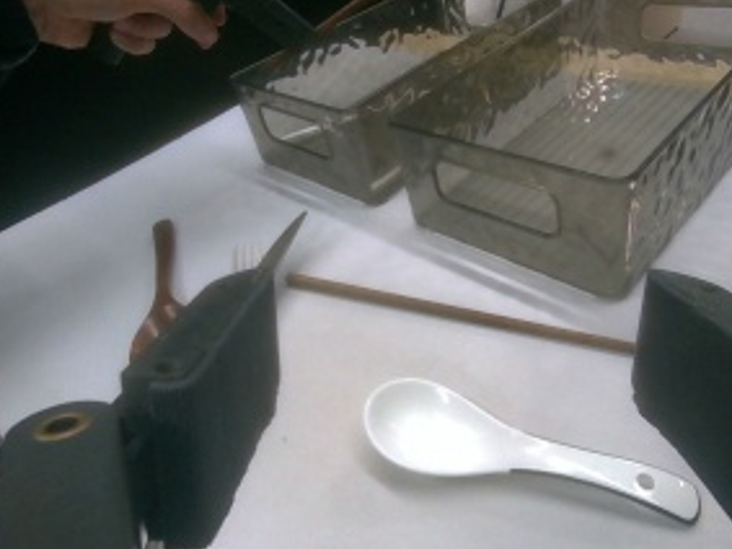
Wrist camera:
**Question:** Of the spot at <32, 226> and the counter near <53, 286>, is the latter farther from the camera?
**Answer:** No.

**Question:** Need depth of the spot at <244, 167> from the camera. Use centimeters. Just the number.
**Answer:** 50.3

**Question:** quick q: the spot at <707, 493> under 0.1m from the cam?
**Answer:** No.

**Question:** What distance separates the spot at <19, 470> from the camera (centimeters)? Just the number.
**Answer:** 6.0

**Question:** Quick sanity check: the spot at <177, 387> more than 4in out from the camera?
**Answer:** No.

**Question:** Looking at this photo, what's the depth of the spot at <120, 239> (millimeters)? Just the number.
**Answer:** 460

